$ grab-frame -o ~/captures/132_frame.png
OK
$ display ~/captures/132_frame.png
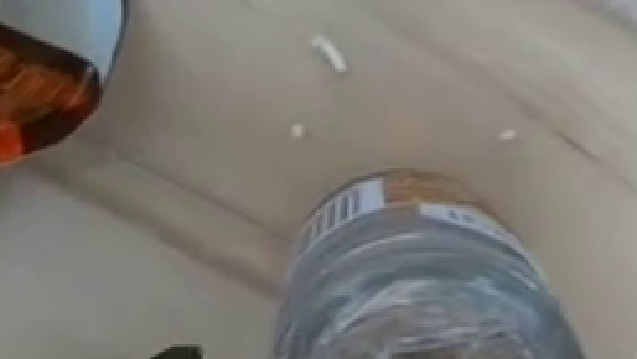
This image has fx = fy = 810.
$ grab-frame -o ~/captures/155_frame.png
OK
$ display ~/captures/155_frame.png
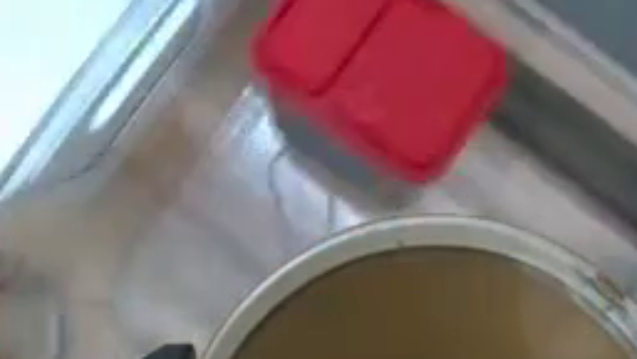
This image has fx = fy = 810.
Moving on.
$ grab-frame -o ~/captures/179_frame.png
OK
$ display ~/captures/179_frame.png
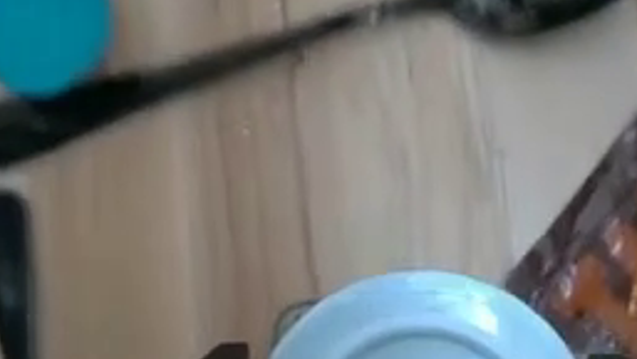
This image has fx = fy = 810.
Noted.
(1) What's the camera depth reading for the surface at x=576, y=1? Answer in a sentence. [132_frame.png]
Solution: I'd estimate 13.6 cm.
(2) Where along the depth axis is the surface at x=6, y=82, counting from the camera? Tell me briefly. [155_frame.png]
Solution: About 31.2 cm.
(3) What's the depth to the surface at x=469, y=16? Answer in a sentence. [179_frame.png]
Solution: Its depth is about 22.6 cm.
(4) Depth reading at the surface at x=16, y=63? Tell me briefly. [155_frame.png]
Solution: Maybe 31.3 cm.
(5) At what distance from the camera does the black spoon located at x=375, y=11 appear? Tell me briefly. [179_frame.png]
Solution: Roughly 23.3 cm from the viewpoint.
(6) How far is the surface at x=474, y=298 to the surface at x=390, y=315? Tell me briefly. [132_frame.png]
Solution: Roughly 1.0 cm in a straight line.
